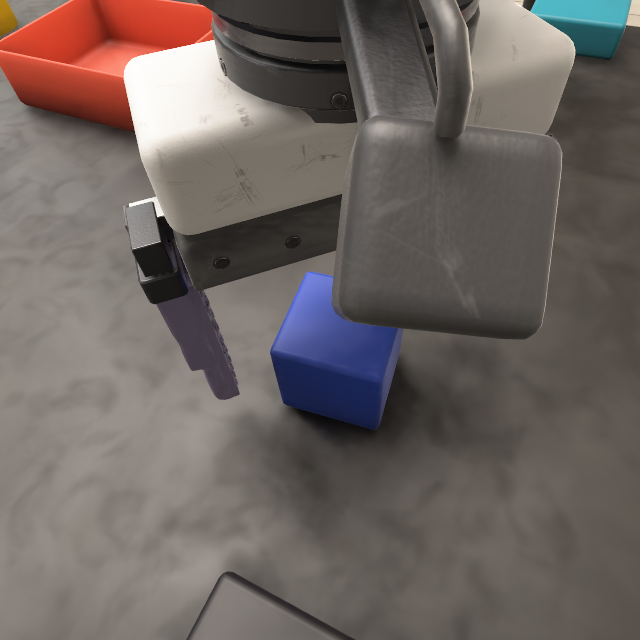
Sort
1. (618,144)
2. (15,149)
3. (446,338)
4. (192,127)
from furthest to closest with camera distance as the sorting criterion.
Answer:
(15,149)
(618,144)
(446,338)
(192,127)

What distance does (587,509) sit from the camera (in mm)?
206

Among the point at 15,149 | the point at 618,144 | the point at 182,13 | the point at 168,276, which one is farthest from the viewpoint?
the point at 182,13

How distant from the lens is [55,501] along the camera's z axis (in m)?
0.22

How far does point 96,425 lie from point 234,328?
3.39 inches

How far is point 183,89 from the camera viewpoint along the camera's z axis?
0.11 m

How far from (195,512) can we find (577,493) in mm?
168

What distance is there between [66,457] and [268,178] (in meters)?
0.19

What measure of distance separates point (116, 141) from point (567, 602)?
42.2cm

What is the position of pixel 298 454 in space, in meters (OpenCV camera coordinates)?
(-0.010, 0.064, 0.227)

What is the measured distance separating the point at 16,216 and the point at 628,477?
1.325ft

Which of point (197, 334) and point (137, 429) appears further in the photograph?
point (137, 429)

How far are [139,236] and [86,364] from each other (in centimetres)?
15.5

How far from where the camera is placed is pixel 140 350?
0.27 metres

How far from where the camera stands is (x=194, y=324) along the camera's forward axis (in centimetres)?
16.7

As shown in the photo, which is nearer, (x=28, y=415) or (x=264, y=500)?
(x=264, y=500)

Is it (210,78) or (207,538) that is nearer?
(210,78)

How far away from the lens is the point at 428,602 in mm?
189

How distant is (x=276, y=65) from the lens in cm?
9.9

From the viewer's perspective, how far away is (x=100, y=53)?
0.49 meters

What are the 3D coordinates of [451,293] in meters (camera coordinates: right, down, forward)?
(0.014, -0.003, 0.053)

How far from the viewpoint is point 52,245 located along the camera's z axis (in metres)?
0.32

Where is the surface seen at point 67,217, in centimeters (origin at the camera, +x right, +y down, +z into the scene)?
(-17.9, -7.3, 34.1)
